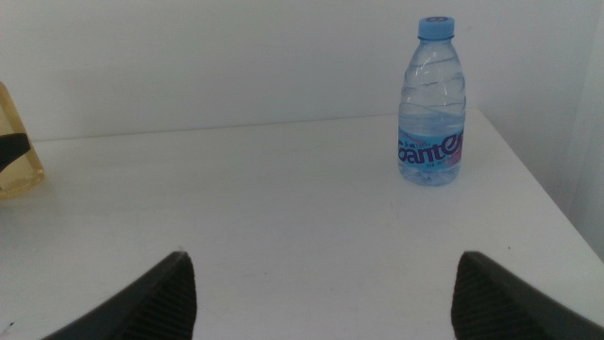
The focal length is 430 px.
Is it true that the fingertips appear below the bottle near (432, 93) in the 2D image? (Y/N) Y.
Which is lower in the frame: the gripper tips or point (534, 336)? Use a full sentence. Point (534, 336) is lower in the frame.
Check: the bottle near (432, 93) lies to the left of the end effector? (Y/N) N
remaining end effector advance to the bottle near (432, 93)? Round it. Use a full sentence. Projected onto the approach axis, the distance from the fingertips to the bottle near (432, 93) comes to 30 centimetres.
